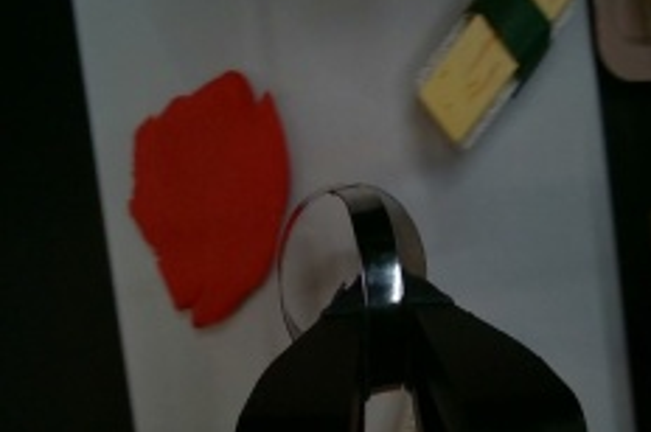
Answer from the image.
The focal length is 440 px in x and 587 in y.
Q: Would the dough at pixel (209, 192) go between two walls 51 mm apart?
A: no
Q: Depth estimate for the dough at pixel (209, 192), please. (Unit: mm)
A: about 238 mm
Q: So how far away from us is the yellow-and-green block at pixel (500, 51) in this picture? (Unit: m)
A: about 0.201 m
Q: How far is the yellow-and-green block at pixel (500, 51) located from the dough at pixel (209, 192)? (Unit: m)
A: about 0.158 m
